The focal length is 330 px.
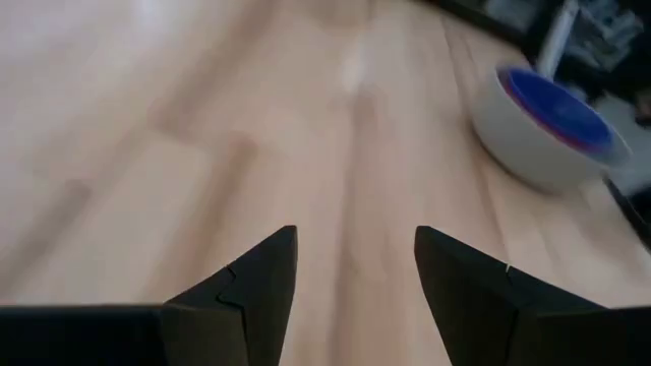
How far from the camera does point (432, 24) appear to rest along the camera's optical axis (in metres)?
0.559

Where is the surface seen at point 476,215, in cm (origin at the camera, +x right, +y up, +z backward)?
(12.5, -2.5, -27.6)

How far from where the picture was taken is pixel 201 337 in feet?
0.148

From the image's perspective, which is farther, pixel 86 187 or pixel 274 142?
pixel 274 142

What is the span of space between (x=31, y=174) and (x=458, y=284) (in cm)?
20.4

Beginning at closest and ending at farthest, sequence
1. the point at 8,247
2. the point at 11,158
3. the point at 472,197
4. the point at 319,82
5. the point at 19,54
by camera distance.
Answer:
1. the point at 8,247
2. the point at 11,158
3. the point at 19,54
4. the point at 472,197
5. the point at 319,82

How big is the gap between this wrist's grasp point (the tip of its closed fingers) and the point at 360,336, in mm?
91

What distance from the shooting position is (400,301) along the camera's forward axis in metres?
0.198

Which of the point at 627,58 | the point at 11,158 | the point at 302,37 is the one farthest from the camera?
the point at 627,58

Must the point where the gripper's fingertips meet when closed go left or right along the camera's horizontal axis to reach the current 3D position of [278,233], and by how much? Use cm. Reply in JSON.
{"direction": "left", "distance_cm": 2.5}

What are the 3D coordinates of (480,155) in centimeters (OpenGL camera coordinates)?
(15.8, 3.2, -34.1)

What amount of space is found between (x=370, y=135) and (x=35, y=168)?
0.229 meters

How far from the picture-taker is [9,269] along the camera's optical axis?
5.45 inches

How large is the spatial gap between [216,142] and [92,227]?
8.9 cm

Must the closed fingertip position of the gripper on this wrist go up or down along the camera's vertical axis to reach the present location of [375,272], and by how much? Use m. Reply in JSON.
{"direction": "down", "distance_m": 0.035}

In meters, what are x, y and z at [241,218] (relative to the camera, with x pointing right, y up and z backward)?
(-0.051, -0.019, -0.194)

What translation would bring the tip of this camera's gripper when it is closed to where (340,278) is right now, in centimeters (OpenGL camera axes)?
(-0.3, -3.5, -8.3)

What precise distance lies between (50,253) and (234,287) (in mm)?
135

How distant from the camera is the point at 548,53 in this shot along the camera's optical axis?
1.958ft

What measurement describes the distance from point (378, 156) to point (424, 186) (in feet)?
0.150

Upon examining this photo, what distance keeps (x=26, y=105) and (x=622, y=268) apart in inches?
18.93

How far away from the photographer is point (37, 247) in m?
0.147

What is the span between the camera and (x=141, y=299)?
14.9 centimetres

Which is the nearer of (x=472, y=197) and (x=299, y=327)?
(x=299, y=327)

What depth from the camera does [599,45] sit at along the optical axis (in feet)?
2.159

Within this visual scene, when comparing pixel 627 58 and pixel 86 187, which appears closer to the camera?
pixel 86 187

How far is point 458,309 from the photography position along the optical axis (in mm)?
78
